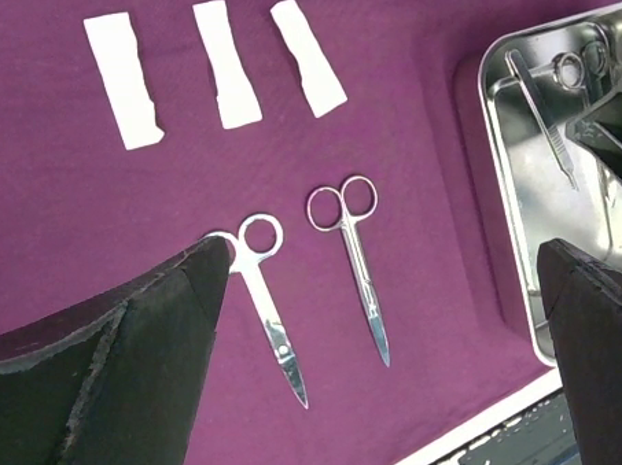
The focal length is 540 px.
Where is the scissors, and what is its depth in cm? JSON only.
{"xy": [348, 218], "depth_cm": 35.1}
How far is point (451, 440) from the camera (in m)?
0.412
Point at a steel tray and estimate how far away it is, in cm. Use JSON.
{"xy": [530, 205], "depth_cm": 41.1}
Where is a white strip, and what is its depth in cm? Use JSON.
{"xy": [238, 102], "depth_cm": 31.3}
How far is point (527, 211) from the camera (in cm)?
41.0
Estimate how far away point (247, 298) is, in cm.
33.2
